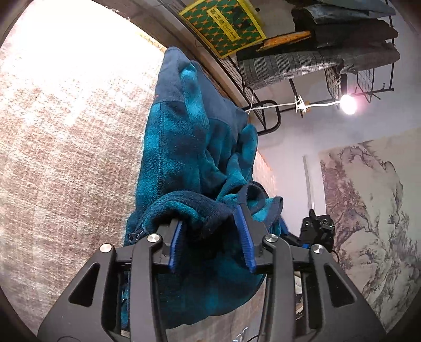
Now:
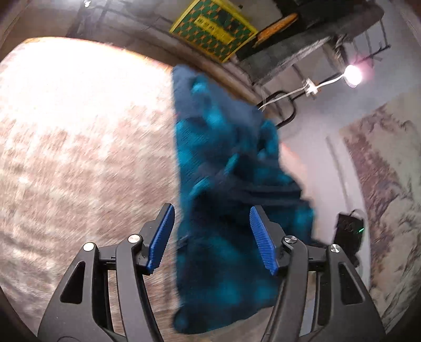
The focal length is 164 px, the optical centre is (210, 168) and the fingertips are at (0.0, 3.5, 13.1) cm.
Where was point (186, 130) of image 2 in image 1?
[162, 113]
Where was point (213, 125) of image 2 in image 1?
[192, 115]
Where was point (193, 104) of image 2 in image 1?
[178, 88]
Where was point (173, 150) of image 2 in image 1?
[144, 132]
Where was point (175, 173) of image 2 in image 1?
[141, 157]
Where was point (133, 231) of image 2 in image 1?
[83, 211]
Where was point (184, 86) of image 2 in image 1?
[173, 68]
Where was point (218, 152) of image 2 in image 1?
[191, 145]
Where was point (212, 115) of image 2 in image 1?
[195, 105]
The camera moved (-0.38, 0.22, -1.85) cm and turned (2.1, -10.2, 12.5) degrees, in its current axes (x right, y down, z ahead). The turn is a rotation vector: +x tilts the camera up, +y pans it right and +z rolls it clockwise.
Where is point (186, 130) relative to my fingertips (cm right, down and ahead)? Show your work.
Same point in image 1: (162, 113)
Lens distortion: small
Without the rotation = (162, 113) rotated by (-2.1, 10.2, -12.5) degrees = (183, 130)
Parallax in x = 183 − 186 = -3 px, too small to triangulate
Depth ≈ 21.3 cm
Right of the camera ≈ -3.3 cm
Down from the camera ≈ -5.1 cm
From the fingertips = (right, down, depth) − fingertips = (-3.3, -5.1, 21.3) − (0.0, 3.5, 13.1) = (-3.3, -8.6, 8.2) cm
Between the fingers? no
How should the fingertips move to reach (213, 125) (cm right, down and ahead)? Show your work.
Same point in image 1: (192, 115)
Lens distortion: small
Without the rotation = (192, 115) rotated by (-2.1, 10.2, -12.5) degrees = (211, 124)
Parallax in x = 211 − 213 = -2 px, too small to triangulate
Depth ≈ 22.5 cm
Right of the camera = (x − centre x) × depth ÷ focal length = (213 − 210) × 22.5 ÷ 164 = 0.4 cm
Down from the camera = (y − centre y) × depth ÷ focal length = (125 − 168) × 22.5 ÷ 164 = -5.9 cm
From the fingertips = (right, down, depth) − fingertips = (0.4, -5.9, 22.5) − (0.0, 3.5, 13.1) = (0.4, -9.4, 9.4) cm
Between the fingers? no
